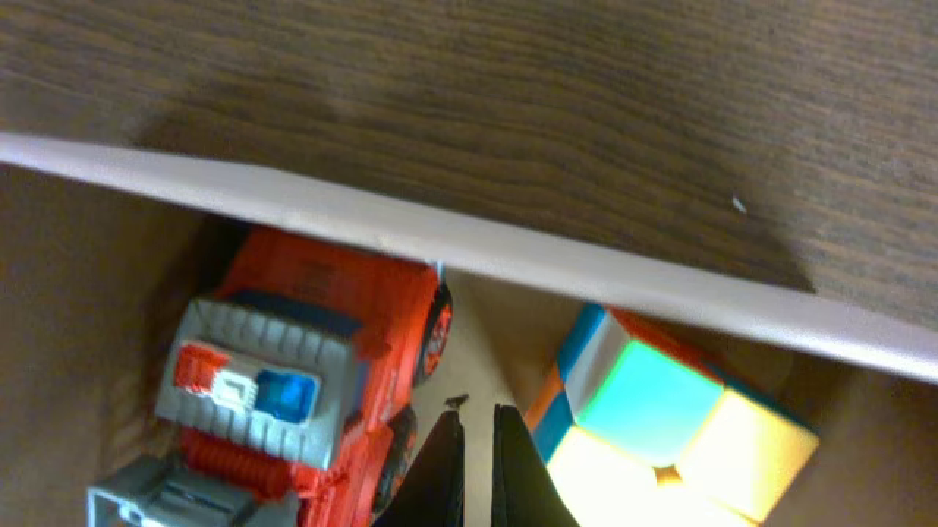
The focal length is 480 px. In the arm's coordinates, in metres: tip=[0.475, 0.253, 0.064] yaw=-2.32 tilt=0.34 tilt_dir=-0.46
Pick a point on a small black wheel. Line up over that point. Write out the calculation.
Small black wheel: at (441, 309)
Going straight down, the gripper lands at: (485, 342)
Gap right in the image ≈ -0.012 m
Gap up in the image ≈ 0.016 m
Image right, in the arm's axes = (cos(yaw), sin(yaw)) = (cos(-2.32), sin(-2.32)) = (-0.681, -0.732)
Image up, in the arm's axes = (-sin(yaw), cos(yaw)) = (0.732, -0.681)
Move = gap right × image right + gap up × image up = -0.012 × (-0.681, -0.732) + 0.016 × (0.732, -0.681) = (0.020, -0.002) m
Goal = tip + move = (0.475, 0.253) + (0.020, -0.002) = (0.495, 0.251) m
Distance to move = √(0.020² + (-0.002)²) = 0.02010 m
Lined up before the move (within 0.02 m)? 0.02010 ≥ 0.02, so no
